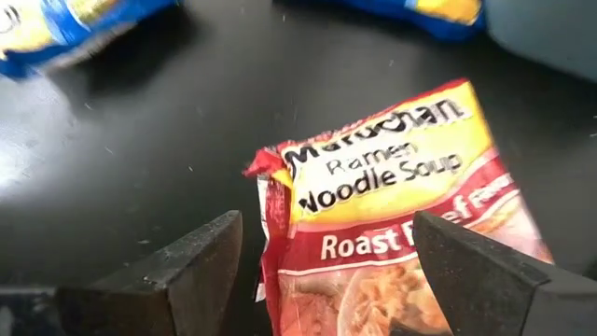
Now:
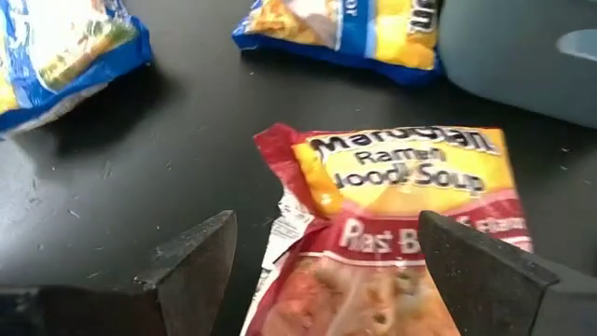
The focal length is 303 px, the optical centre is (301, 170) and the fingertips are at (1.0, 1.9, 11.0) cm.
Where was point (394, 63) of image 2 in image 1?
[433, 15]
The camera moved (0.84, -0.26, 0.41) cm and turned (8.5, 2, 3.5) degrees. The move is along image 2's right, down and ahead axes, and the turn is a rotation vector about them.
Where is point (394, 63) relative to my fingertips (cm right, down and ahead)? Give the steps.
Match in image 1: (433, 15)
Lens distortion: small, but there's too little parallax to triangulate reliably
Estimated depth: about 16.4 cm
Right of the camera = (x - centre x) * depth / focal length = (394 - 301) * 16.4 / 303 = 5.0 cm
Down from the camera = (y - centre y) * depth / focal length = (63 - 170) * 16.4 / 303 = -5.8 cm
Offset = (right, down, depth) - fingertips = (5.0, -5.8, 16.4) - (1.0, 1.9, 11.0) = (4.0, -7.7, 5.4) cm
Between the fingers? no
